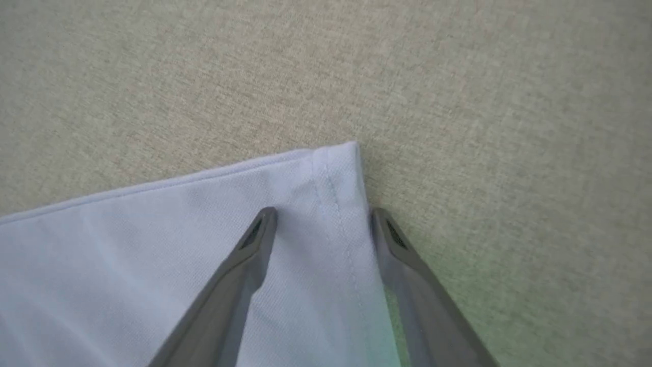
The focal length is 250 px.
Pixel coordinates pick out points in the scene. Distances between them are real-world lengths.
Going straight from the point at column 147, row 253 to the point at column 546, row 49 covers 19.8 centimetres.
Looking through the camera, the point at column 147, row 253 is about 10.9 centimetres away.
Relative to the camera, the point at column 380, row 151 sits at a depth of 10.7 centimetres.
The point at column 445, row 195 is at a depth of 10.1 centimetres.
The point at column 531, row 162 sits 9.9 centimetres from the camera.
